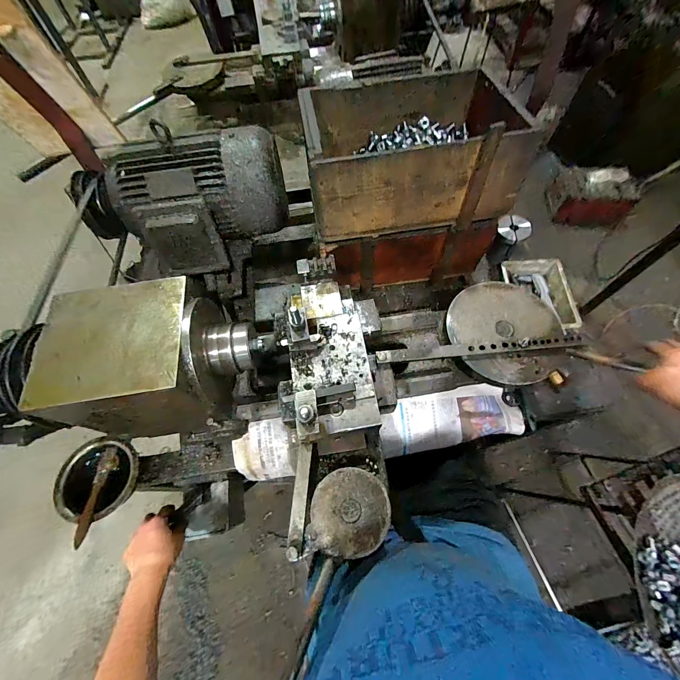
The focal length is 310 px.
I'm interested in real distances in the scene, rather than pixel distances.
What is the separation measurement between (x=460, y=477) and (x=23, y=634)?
1627 mm

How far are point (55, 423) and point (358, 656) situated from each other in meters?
0.439

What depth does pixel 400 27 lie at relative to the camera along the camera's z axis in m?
0.910

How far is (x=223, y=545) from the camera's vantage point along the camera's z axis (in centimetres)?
114.7

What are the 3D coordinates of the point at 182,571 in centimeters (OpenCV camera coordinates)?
(-54.7, 80.6, 107.8)

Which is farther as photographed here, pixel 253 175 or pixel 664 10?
pixel 664 10

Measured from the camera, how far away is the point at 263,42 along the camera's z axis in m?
0.900

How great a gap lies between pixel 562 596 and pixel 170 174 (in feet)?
5.449

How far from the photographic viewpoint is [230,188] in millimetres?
550

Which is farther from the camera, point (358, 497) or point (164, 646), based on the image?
point (164, 646)

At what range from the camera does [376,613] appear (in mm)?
293

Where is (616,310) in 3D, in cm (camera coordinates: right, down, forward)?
(139.9, -14.8, 157.1)

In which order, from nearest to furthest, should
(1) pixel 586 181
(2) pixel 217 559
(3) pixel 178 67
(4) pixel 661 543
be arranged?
(4) pixel 661 543 → (3) pixel 178 67 → (2) pixel 217 559 → (1) pixel 586 181

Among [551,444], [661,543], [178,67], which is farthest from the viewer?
[551,444]

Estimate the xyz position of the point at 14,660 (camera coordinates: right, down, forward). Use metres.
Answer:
(-1.120, 1.101, 1.067)

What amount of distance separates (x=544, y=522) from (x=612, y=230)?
1.686m

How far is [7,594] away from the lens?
1141mm

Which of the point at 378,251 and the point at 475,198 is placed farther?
the point at 378,251

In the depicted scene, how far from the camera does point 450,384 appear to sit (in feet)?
1.712

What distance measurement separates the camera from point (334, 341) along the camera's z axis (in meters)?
0.466

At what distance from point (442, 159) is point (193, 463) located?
685 mm

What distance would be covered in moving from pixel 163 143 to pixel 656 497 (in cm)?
110.3

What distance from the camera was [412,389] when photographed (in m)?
0.508
